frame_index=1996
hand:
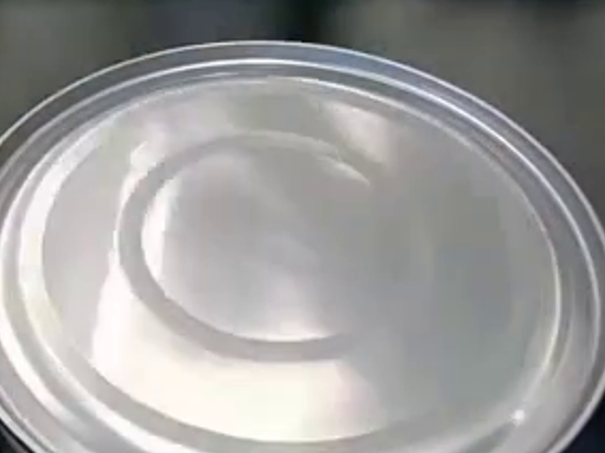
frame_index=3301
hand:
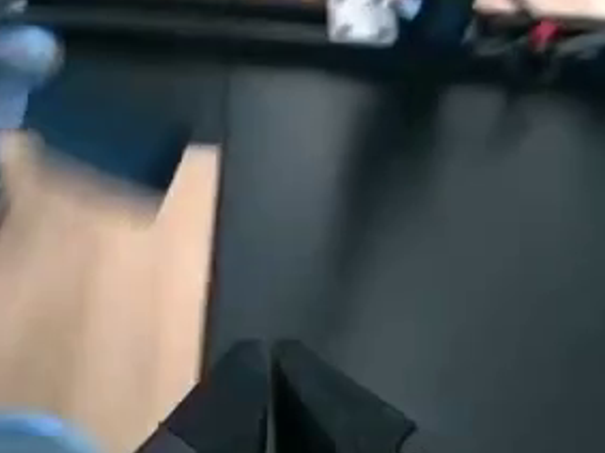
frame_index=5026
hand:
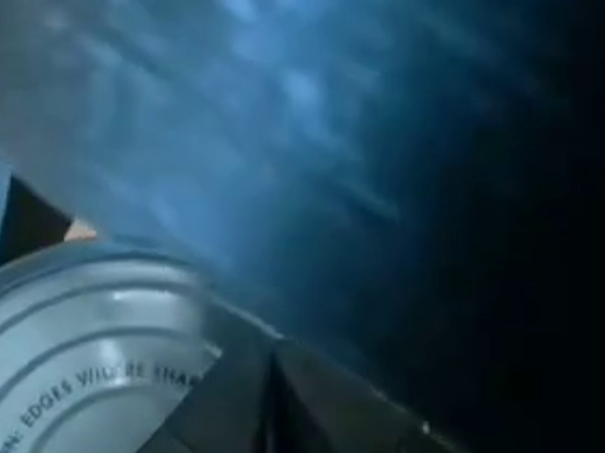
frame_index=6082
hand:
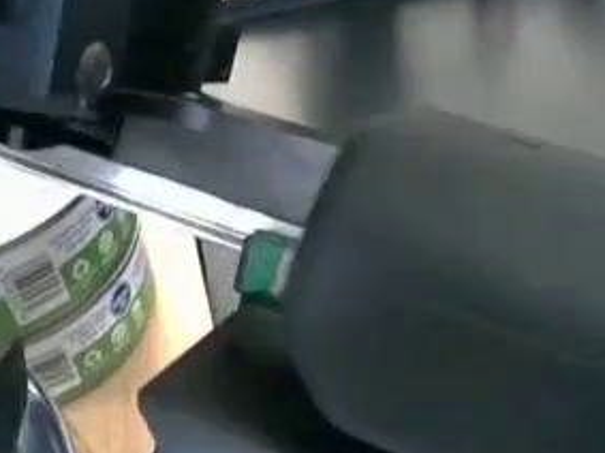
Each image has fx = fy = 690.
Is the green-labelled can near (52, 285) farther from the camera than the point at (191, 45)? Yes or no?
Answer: Yes.
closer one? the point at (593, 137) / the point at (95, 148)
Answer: Should be the point at (95, 148).
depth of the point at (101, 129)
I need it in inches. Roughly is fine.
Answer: 4 in or so.
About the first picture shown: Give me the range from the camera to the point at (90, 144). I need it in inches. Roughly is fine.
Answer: I'd estimate 4 in.
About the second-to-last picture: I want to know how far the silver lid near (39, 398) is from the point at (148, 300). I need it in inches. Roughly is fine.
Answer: 1 in
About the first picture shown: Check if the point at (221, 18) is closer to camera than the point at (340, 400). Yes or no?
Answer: No.
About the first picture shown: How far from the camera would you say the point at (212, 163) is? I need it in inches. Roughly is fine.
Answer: I'd estimate 4 in.
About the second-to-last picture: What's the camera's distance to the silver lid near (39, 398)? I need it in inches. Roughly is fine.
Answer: Roughly 4 in from the viewpoint.
